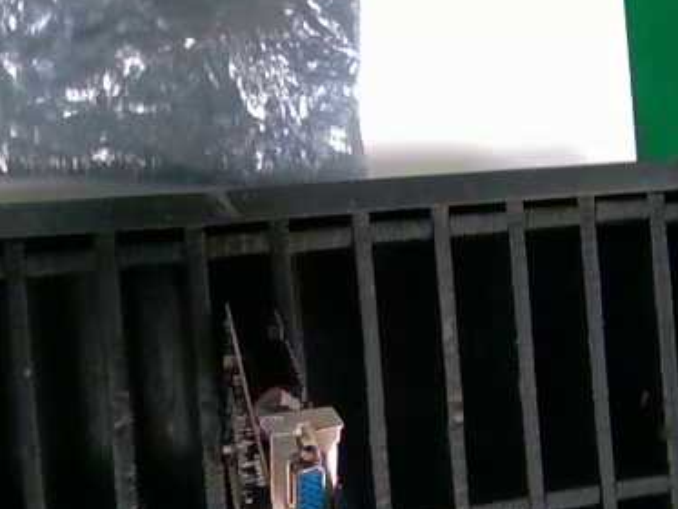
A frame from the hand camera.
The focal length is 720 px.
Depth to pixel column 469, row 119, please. Approximately 19.2 inches.
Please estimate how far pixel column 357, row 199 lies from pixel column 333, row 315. Approximately 2.6 inches.
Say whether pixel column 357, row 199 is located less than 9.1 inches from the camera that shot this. Nope.
